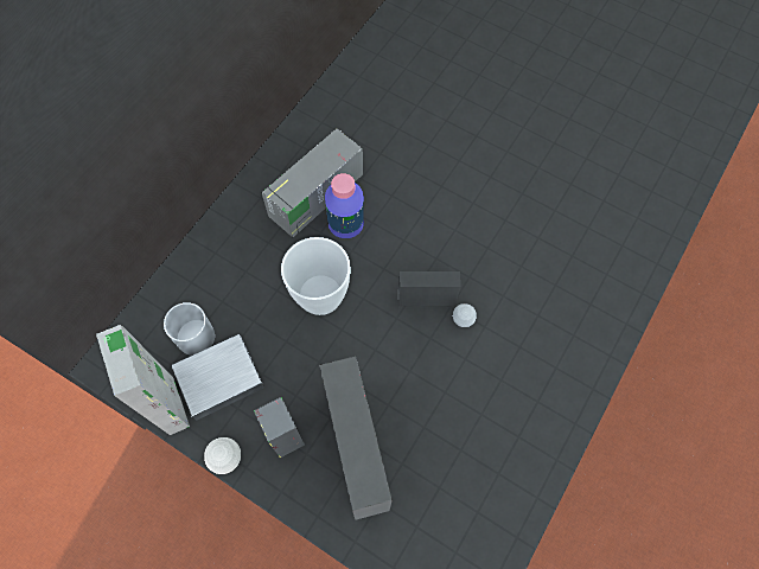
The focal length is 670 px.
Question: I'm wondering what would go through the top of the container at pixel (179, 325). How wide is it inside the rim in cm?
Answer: 4.8

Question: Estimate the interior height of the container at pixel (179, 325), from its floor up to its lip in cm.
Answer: 5.6

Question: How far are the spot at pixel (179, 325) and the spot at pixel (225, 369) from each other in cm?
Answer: 9.5

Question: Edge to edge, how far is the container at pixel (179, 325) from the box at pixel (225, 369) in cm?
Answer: 0.6

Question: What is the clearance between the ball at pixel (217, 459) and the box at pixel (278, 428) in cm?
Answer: 3.7

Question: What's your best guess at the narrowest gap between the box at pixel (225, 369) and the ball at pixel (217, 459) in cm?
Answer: 3.9

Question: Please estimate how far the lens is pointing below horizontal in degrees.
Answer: 66

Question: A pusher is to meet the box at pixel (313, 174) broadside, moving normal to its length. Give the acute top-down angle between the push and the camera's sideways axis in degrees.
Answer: 42

